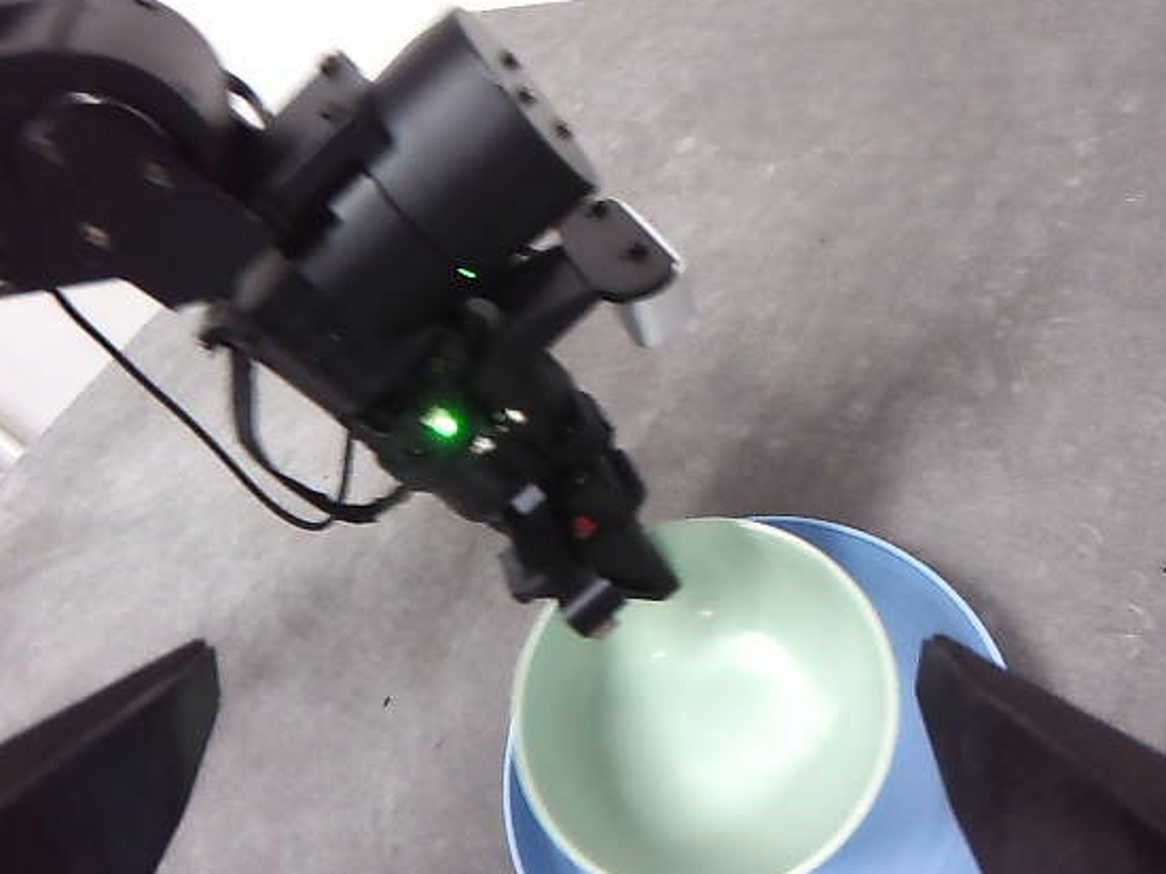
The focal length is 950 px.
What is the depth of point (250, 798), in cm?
47.2
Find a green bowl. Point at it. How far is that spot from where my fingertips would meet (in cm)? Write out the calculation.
Where the fingertips would meet: pixel (574, 668), depth ≈ 12.3 cm
Green bowl: pixel (703, 750), depth ≈ 36.8 cm
Forward = object depth - fingertip depth = 36.8 - 12.3 = 24.5 cm
Right of the fingertips ≈ 5.1 cm
Down from the fingertips ≈ 9.0 cm
Total distance = √(forward² + right² + down²) = √(24.5² + 5.1² + 9.0²) = 26.6 cm
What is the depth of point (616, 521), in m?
0.308
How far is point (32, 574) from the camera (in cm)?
67.0
